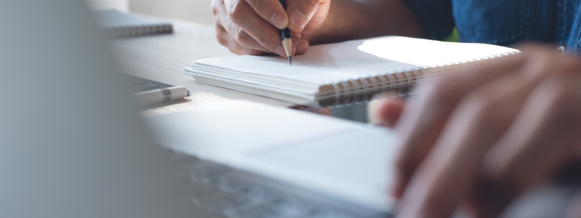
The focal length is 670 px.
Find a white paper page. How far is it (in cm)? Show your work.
Position in the image: (351, 58)
Edge pixels: (194, 67), (514, 49)
Span in pixels = √((514 − 194)² + (67 − 49)²) = 321 px
Physical span ≈ 23.6 cm
Distance = focal length × physical span / span in pixels = 670 × 23.6 / 321 = 49.3 cm
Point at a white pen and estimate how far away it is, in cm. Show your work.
Position in the image: (160, 95)
Edge pixels: (133, 99), (189, 91)
Span in pixels = √((189 − 133)² + (99 − 91)²) = 57 px
Physical span ≈ 3.6 cm
Distance = focal length × physical span / span in pixels = 670 × 3.6 / 57 = 42.3 cm
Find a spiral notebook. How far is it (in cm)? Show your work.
Position in the image: (344, 68)
Edge pixels: (196, 80), (516, 54)
Span in pixels = √((516 − 196)² + (80 − 54)²) = 321 px
Physical span ≈ 22.1 cm
Distance = focal length × physical span / span in pixels = 670 × 22.1 / 321 = 46.1 cm
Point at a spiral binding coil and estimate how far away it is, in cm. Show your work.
Position in the image: (401, 79)
Edge pixels: (335, 95), (519, 53)
Span in pixels = √((519 − 335)² + (95 − 53)²) = 189 px
Physical span ≈ 12.0 cm
Distance = focal length × physical span / span in pixels = 670 × 12.0 / 189 = 42.5 cm
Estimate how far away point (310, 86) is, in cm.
40.6
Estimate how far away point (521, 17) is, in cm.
70.6
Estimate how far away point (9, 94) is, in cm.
21.5
